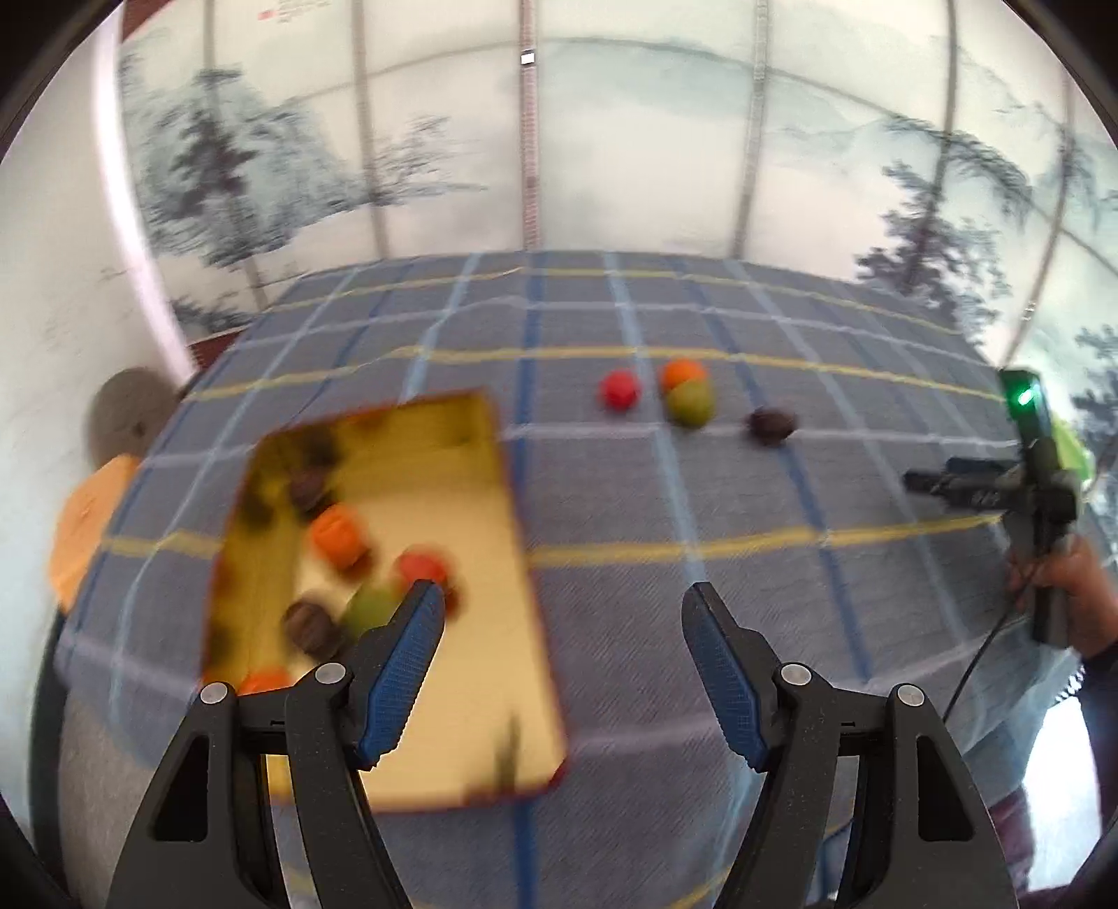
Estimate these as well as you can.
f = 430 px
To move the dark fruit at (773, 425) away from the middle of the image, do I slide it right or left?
right
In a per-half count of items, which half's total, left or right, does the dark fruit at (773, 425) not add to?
left
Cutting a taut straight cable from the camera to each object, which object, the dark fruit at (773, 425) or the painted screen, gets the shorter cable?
the dark fruit
